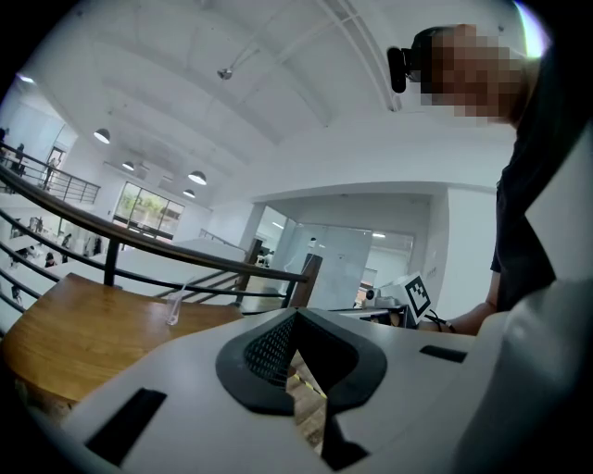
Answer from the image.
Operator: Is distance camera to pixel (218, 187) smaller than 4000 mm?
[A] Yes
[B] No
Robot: [B]
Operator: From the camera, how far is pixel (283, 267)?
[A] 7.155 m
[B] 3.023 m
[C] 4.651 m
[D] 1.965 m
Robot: [C]
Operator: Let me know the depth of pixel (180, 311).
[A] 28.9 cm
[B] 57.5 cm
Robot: [B]
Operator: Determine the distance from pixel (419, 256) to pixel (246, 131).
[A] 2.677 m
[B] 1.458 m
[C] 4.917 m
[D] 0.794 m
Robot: [C]
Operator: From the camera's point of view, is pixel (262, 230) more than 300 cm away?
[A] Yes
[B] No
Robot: [A]
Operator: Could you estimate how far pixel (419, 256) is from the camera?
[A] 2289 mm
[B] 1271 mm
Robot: [A]
